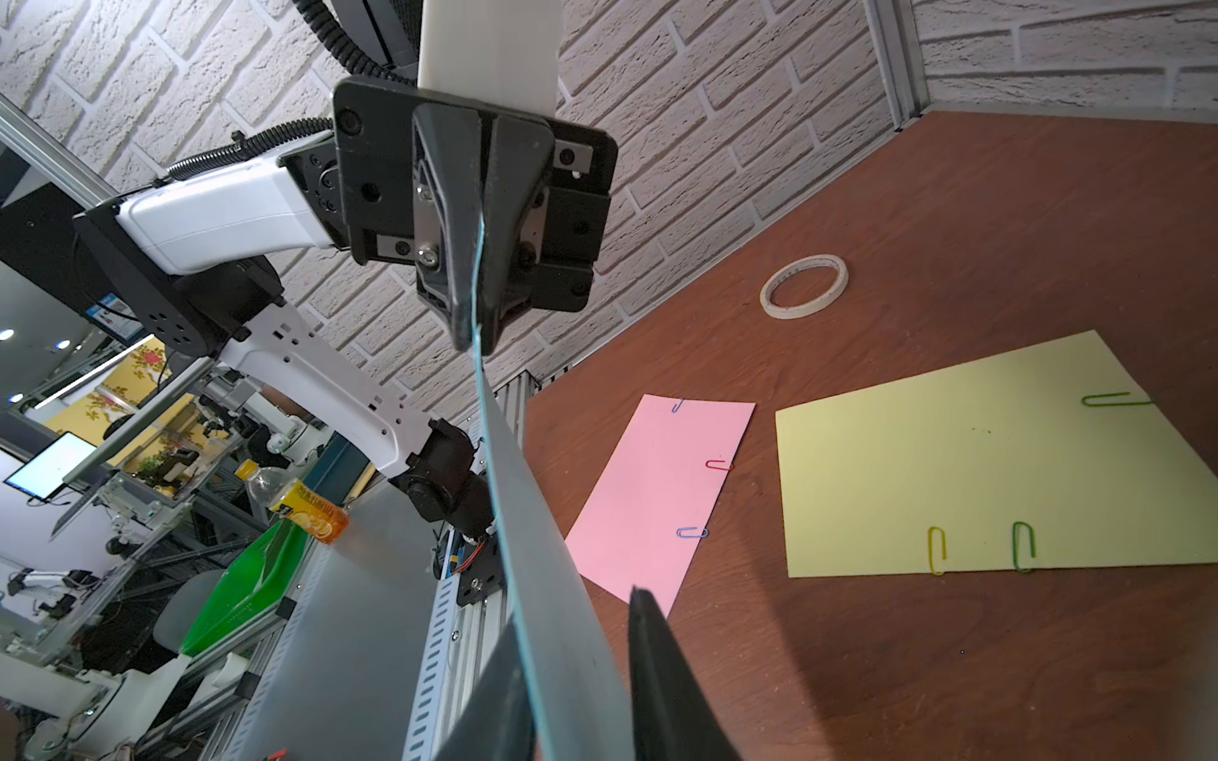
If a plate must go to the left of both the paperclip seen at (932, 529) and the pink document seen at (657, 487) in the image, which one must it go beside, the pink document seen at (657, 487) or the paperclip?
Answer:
The pink document.
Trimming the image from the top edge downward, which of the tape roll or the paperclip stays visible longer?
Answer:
The paperclip.
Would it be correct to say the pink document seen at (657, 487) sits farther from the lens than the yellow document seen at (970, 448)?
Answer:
Yes.
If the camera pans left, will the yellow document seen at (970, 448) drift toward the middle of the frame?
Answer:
No.
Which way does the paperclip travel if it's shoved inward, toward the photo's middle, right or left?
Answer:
Left.
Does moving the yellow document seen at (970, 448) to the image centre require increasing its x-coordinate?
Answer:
No.
